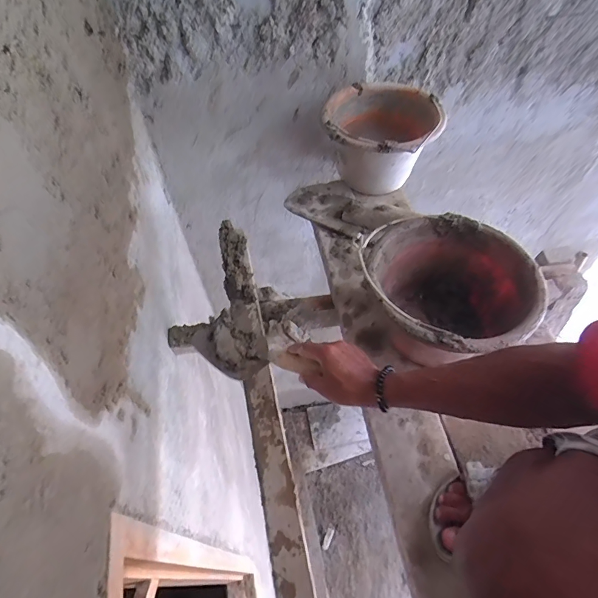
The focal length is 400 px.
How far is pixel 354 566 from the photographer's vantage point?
2340 millimetres

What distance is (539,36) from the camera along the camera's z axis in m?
1.028

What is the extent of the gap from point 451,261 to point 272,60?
0.588 meters

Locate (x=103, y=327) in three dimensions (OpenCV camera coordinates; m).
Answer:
(-0.242, 0.036, 0.500)

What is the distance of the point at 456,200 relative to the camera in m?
1.494

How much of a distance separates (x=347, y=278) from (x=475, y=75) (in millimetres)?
683

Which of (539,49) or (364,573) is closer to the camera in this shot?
(539,49)

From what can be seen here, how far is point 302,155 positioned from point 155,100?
392 mm

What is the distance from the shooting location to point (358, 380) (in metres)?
0.528

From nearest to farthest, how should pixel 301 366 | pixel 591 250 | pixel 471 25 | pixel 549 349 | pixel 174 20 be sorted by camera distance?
pixel 549 349 < pixel 301 366 < pixel 174 20 < pixel 471 25 < pixel 591 250

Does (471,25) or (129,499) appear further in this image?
(471,25)

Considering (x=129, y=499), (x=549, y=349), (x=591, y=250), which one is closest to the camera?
(x=549, y=349)

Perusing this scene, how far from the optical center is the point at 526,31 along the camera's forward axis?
1.013 meters

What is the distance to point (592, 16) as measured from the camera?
1054mm

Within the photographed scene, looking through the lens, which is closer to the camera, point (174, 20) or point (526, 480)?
point (526, 480)

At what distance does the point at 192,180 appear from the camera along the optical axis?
3.564 feet

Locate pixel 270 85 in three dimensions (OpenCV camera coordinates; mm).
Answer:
(-65, -486, 915)

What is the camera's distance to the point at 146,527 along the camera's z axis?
0.534 meters

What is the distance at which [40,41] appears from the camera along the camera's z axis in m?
0.438

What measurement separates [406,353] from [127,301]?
0.464m

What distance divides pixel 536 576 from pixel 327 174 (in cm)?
107.4

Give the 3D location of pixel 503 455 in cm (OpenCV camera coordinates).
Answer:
(31.2, 23.9, 61.8)

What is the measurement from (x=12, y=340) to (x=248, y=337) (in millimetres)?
397
